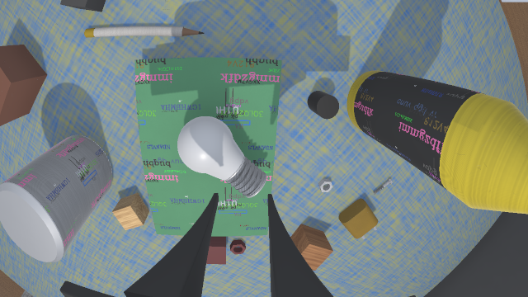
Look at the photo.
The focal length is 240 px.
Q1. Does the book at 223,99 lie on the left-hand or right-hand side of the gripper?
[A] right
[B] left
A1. [B] left

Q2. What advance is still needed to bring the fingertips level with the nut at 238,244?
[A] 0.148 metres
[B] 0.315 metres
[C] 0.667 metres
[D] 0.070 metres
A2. [D] 0.070 metres

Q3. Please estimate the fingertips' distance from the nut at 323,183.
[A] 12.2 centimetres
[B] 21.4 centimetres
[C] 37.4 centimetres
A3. [A] 12.2 centimetres

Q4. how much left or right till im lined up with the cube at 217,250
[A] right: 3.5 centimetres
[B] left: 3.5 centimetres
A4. [B] left: 3.5 centimetres

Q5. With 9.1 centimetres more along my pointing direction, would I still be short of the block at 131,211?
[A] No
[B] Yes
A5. [A] No

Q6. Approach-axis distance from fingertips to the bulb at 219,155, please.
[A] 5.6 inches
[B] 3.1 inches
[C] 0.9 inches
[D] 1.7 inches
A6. [C] 0.9 inches

